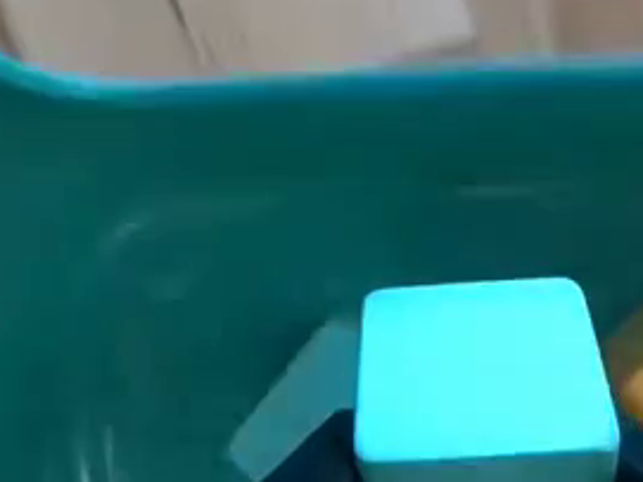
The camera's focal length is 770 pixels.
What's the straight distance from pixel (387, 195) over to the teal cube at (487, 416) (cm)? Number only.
8.1
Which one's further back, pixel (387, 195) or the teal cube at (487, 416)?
pixel (387, 195)
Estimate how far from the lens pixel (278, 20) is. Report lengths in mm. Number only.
166
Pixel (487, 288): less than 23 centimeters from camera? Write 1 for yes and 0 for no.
1
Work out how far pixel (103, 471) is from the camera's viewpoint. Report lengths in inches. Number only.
6.5
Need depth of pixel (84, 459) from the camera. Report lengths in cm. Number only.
16.5
